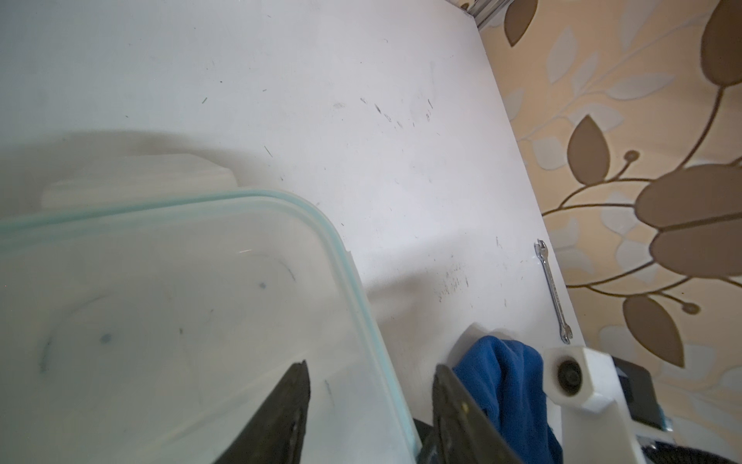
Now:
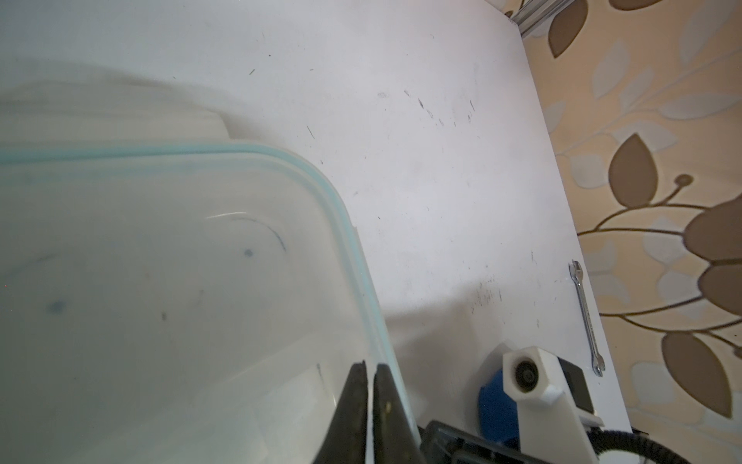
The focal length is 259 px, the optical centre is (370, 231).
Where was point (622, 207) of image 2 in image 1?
[581, 185]
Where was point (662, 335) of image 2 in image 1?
[623, 300]
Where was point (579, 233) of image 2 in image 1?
[543, 213]
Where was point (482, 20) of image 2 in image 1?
[437, 17]
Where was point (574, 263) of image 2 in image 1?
[539, 243]
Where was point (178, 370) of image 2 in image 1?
[158, 388]
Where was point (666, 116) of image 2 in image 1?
[613, 97]
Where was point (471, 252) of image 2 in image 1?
[436, 245]
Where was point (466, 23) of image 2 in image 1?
[420, 22]
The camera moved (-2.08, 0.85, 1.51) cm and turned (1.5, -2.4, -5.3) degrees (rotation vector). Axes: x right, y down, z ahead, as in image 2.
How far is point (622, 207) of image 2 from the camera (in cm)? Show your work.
Same point in image 1: (581, 185)
Lens distortion: small
Without the rotation = (581, 185) rotated by (-1.5, 2.4, 5.3) degrees = (602, 211)
Disparity in x = 602 − 622 = -20 px
Pixels from centre = 602 − 370 = 232 px
Depth = (focal length × move right − pixels from centre × move ahead) / disparity = (259 × (-2.08) − 232 × 1.51) / (-20) = (-538.72 − 350.32) / (-20) = -889.04 / (-20) = 44.5 cm
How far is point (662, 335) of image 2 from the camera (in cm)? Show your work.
Same point in image 1: (623, 300)
Lens distortion: small
Without the rotation = (623, 300) rotated by (-1.5, 2.4, 5.3) degrees = (639, 335)
Disparity in x = 639 − 662 = -23 px
Pixels from centre = 639 − 370 = 269 px
Depth = (focal length × move right − pixels from centre × move ahead) / disparity = (259 × (-2.08) − 269 × 1.51) / (-23) = (-538.72 − 406.19) / (-23) = -944.91 / (-23) = 41.1 cm
